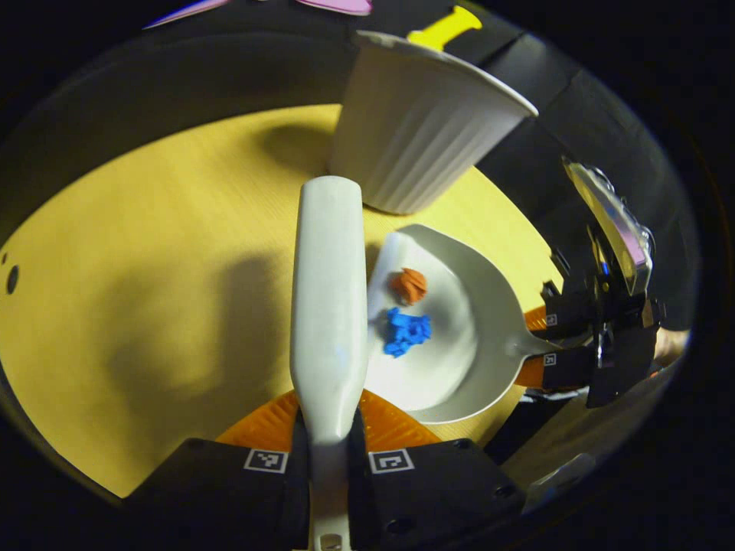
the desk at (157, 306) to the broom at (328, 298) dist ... 180 mm
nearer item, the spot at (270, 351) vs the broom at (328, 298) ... the broom at (328, 298)
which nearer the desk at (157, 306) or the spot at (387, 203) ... the desk at (157, 306)
